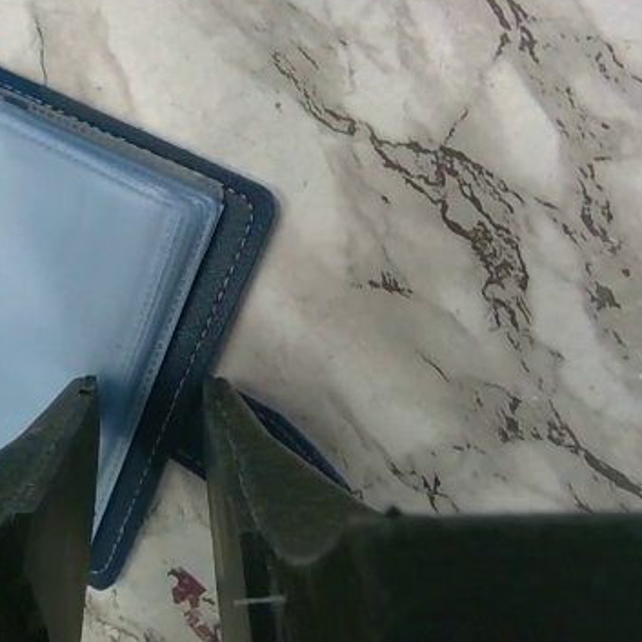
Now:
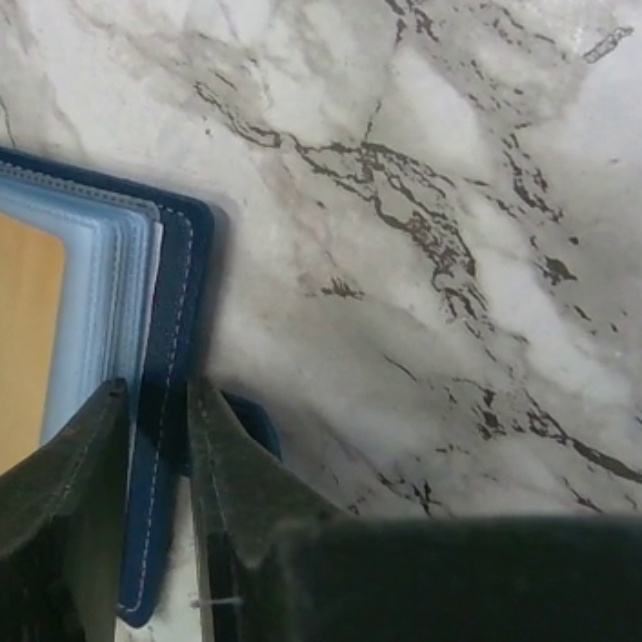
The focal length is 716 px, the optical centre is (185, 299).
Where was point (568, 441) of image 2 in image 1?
[580, 451]
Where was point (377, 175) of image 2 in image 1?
[449, 180]
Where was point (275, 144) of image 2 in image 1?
[349, 131]
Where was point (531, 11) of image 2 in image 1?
[635, 53]
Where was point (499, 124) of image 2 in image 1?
[579, 153]
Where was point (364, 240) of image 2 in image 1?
[423, 241]
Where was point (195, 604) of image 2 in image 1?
[171, 574]
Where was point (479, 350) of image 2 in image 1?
[515, 360]
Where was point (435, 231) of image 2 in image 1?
[496, 243]
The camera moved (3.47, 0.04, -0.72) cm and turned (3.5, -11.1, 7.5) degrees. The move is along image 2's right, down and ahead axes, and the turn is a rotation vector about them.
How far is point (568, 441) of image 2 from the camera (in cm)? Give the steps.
Match in image 1: (580, 451)
Lens distortion: small
With the camera's turn undone = (580, 451) rotated by (-3.5, 11.1, -7.5) degrees = (816, 451)
Shift in x = 816 - 568 = 248 px
Pixels from centre = 816 - 185 = 631 px
Depth = (focal length · move right - pixels from centre · move ahead) / shift = (716 · 3.47 - 631 · (-0.72)) / 248 = (2484.52 - (-454.32)) / 248 = 2938.84 / 248 = 11.9 cm
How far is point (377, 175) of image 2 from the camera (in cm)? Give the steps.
Match in image 1: (449, 180)
Lens distortion: small
With the camera's turn undone = (449, 180) rotated by (-3.5, 11.1, -7.5) degrees = (599, 170)
Shift in x = 599 - 377 = 222 px
Pixels from centre = 599 - 185 = 414 px
Depth = (focal length · move right - pixels from centre · move ahead) / shift = (716 · 3.47 - 414 · (-0.72)) / 222 = (2484.52 - (-298.08)) / 222 = 2782.6 / 222 = 12.5 cm
